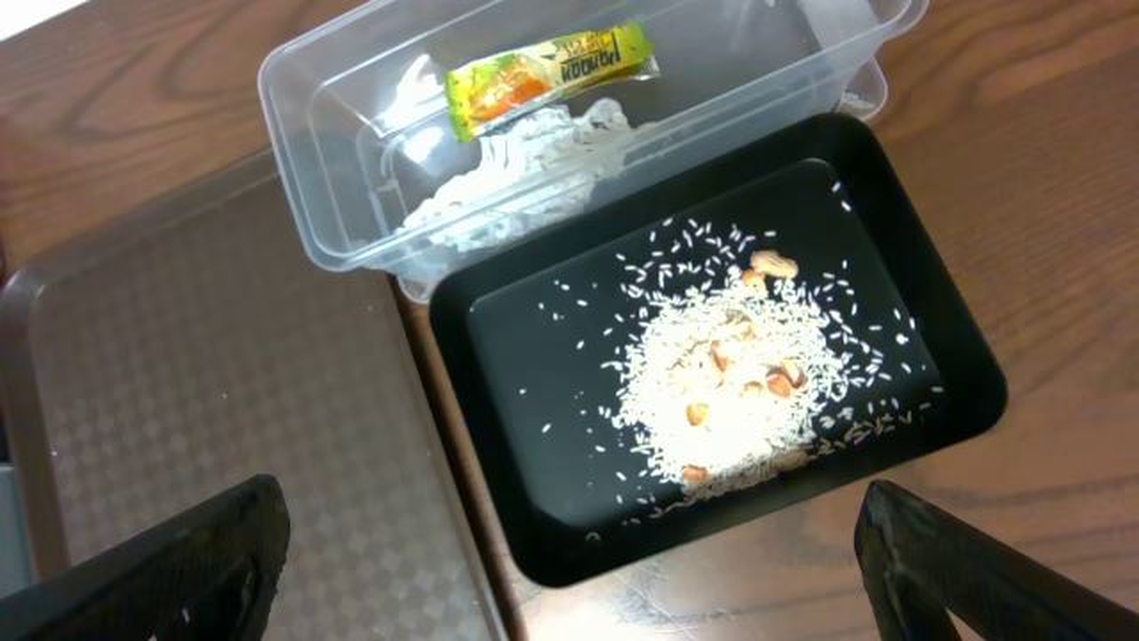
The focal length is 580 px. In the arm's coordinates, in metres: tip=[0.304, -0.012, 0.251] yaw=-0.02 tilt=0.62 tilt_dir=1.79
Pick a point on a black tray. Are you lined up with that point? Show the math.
Black tray: pixel (785, 186)
Going straight down, the gripper lands at: (638, 449)
Offset right in the picture: about 0.093 m
Offset up in the picture: about 0.161 m
Picture right, in the arm's axes = (cos(yaw), sin(yaw)) = (cos(-0.02), sin(-0.02)) = (1.000, -0.020)
Picture up, in the arm's axes = (-sin(yaw), cos(yaw)) = (0.020, 1.000)
Move = offset right * picture right + offset up * picture up = 0.093 * (1.000, -0.020) + 0.161 * (0.020, 1.000) = (0.096, 0.159) m
New position = tip + move = (0.304, -0.012) + (0.096, 0.159) = (0.400, 0.147) m
Distance to move = sqrt(0.096^2 + 0.159^2) = 0.186 m
Lined up (within 0.02 m)? 0.186 >= 0.02, so no
